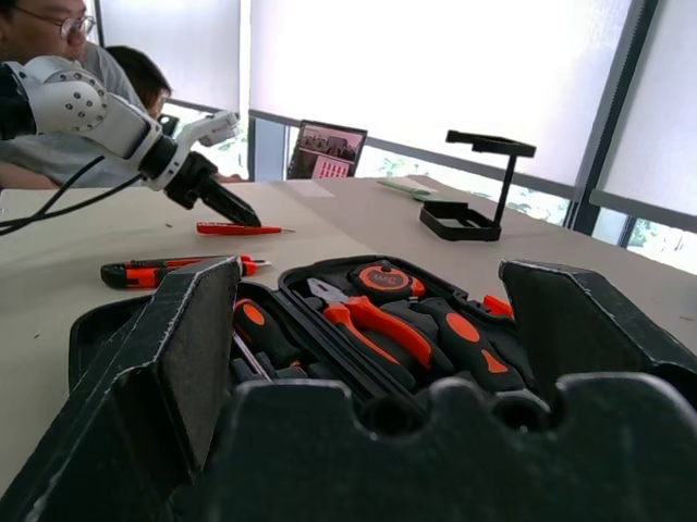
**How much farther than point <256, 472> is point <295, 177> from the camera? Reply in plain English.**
About 116.4cm.

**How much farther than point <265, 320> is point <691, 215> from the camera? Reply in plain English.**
About 40.3cm.

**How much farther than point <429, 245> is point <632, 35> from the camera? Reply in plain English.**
About 16.1cm.

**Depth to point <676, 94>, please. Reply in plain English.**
That's 72.4cm.

